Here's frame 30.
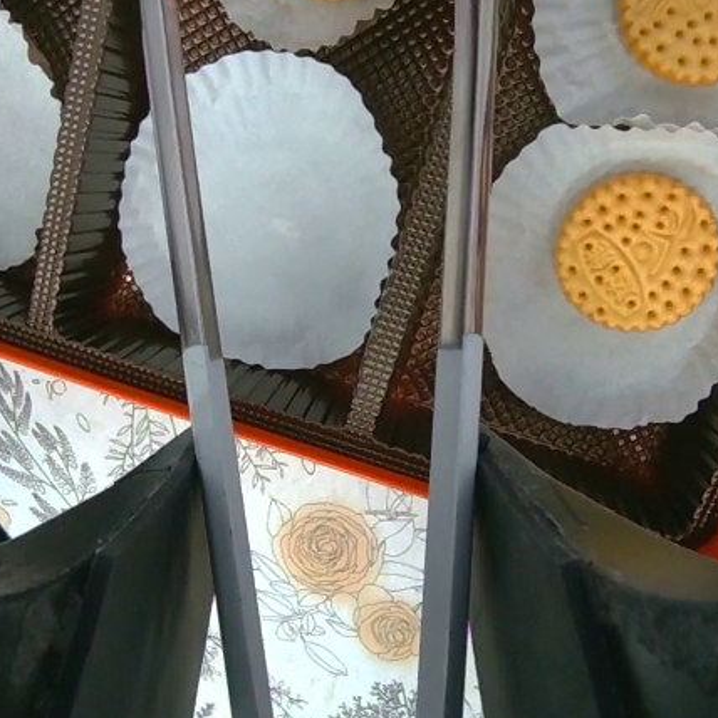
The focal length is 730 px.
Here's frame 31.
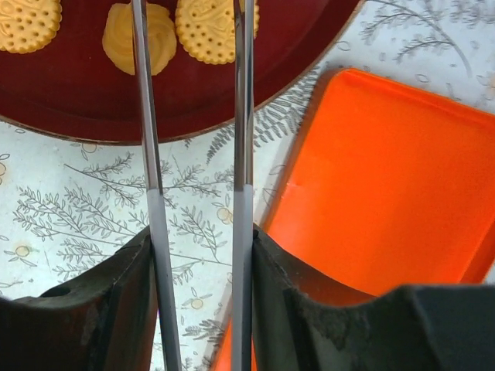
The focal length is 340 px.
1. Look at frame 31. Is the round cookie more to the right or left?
left
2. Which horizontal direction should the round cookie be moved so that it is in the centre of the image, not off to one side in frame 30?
left
